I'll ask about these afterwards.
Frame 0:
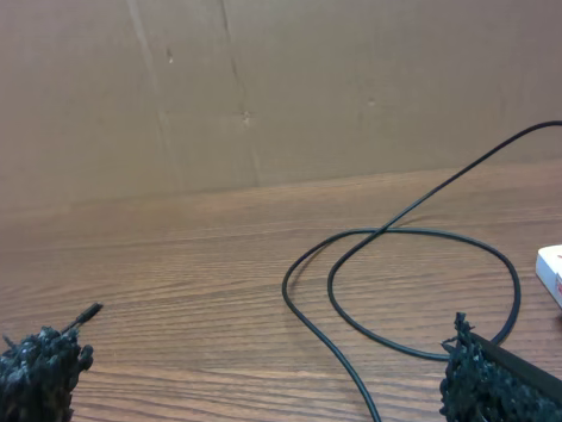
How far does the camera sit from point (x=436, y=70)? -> ~0.537 m
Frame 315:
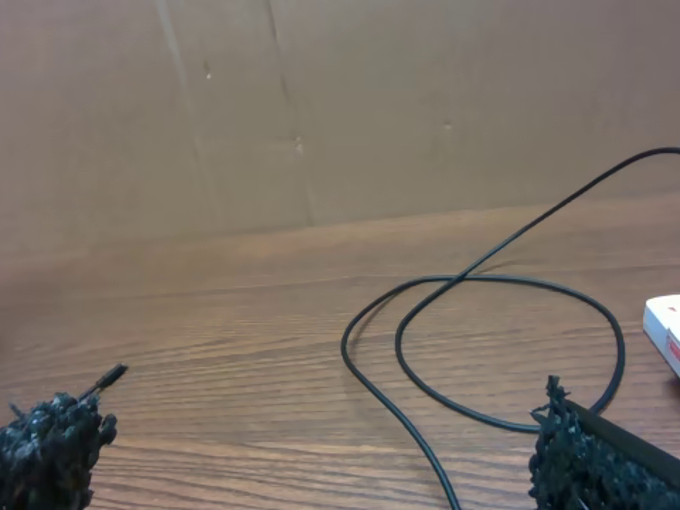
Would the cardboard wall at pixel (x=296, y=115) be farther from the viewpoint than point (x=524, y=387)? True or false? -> True
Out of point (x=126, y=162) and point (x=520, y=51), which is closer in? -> Point (x=520, y=51)
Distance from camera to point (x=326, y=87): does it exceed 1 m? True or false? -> False
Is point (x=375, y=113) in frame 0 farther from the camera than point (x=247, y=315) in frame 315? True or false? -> True
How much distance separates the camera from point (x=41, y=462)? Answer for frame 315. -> ~0.074 m
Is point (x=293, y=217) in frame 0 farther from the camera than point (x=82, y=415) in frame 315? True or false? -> True
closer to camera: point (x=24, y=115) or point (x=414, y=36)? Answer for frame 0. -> Point (x=414, y=36)
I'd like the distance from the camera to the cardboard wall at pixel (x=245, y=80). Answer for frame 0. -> ~0.581 m
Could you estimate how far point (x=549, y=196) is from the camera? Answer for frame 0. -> ~0.475 m
